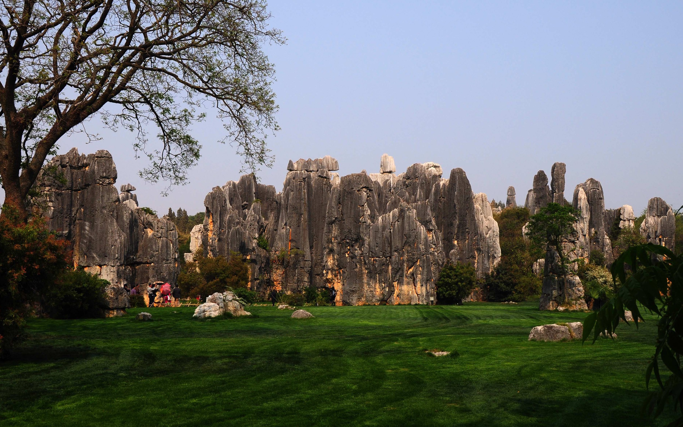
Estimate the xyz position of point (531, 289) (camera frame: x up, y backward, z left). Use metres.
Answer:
(-9.87, -67.94, -24.75)

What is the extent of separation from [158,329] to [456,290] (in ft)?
134

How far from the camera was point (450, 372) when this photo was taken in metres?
12.5

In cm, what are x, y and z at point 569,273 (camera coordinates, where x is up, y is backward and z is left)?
(-475, -4159, -1817)

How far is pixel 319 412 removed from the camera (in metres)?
9.02

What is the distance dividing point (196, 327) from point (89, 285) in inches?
316

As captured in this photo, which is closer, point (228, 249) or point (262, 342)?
point (262, 342)

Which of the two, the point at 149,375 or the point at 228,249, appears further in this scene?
the point at 228,249

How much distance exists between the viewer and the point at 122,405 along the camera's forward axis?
30.5 ft

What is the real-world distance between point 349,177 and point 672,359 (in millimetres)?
66854

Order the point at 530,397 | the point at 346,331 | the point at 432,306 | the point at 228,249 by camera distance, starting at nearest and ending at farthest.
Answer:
the point at 530,397
the point at 346,331
the point at 432,306
the point at 228,249

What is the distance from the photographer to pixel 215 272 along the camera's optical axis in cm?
5684

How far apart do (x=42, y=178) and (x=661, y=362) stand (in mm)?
26794

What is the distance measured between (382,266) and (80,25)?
49783 mm

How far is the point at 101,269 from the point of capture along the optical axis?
50.6 meters

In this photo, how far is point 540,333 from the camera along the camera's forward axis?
57.8ft

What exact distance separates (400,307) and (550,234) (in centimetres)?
1511

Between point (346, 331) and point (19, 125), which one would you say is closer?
point (19, 125)

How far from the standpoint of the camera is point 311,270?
71.1m

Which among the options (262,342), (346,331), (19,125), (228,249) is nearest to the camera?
(19,125)

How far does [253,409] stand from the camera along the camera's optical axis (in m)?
9.16

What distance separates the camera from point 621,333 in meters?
19.8

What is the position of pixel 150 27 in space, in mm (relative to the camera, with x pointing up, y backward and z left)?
(5715, -16047, 5879)
